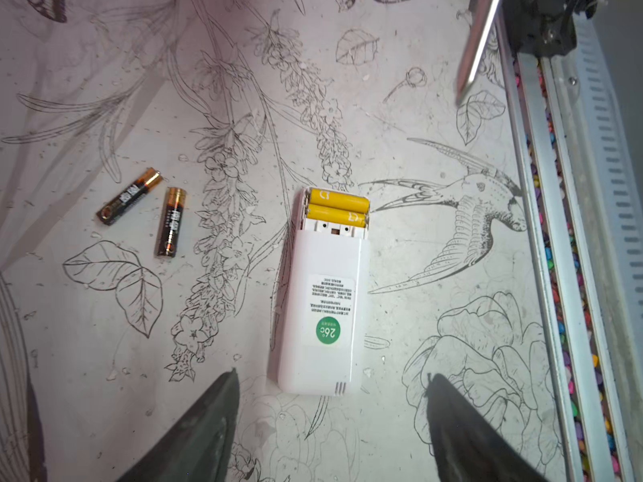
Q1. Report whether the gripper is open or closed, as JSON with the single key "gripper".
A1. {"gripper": "open"}

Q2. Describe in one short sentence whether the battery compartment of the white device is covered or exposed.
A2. The battery compartment is exposed.

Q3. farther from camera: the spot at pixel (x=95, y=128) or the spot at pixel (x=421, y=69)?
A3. the spot at pixel (x=421, y=69)

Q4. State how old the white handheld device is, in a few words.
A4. Can't tell from the photo.

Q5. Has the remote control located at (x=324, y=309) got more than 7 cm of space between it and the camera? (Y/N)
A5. Y

